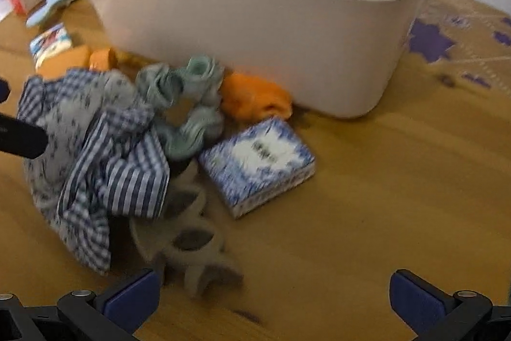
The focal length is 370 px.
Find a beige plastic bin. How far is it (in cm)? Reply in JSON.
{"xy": [334, 49], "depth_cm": 20.6}
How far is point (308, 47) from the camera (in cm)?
21.2
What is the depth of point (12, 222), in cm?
24.3
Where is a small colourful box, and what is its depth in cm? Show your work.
Position in the image: (264, 160)
Edges: (216, 186), (300, 141)
Apparent size = √((300 − 216)² + (186 − 141)²) = 95 px
Actual size ≈ 6.1 cm
Depth = focal length × actual size ÷ apparent size = 370 × 6.1 ÷ 95 = 23.8 cm
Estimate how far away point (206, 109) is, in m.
0.251
